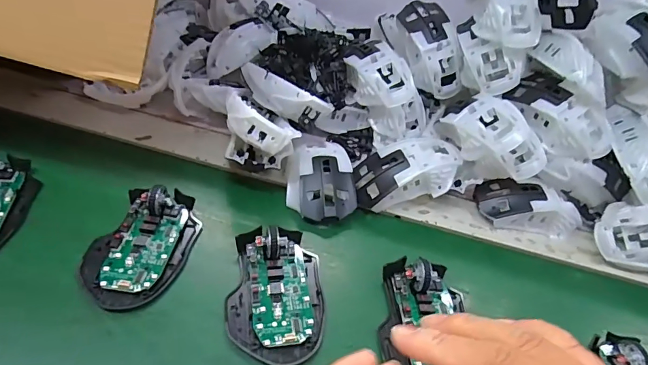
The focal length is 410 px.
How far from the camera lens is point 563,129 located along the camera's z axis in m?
0.398

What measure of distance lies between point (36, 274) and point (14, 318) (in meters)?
0.036

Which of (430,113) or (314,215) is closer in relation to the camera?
(314,215)

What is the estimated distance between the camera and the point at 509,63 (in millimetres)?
422

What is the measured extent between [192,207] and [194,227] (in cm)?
2.1

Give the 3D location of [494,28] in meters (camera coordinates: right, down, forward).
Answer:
(0.173, -0.155, 0.418)

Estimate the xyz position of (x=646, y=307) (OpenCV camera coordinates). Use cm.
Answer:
(29.6, 11.5, 37.9)

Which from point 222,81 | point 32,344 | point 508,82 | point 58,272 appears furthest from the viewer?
point 222,81

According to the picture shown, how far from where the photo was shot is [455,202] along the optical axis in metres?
0.434

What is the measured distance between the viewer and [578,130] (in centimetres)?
39.3

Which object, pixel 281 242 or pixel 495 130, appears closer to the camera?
pixel 281 242

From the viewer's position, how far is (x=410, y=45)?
1.550 feet

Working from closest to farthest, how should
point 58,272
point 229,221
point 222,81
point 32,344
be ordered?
point 32,344
point 58,272
point 229,221
point 222,81

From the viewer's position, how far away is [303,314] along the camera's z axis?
1.011ft

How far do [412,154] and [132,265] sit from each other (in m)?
0.263

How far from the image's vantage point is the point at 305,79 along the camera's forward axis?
0.426 metres

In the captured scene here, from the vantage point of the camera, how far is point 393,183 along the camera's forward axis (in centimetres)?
38.8

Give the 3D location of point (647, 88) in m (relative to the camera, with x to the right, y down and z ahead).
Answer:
(0.314, -0.091, 0.402)

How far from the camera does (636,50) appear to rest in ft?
1.296

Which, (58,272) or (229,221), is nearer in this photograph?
(58,272)

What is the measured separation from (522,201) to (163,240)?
1.097 ft

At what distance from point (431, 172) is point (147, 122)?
0.312m

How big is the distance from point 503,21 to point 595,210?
218mm
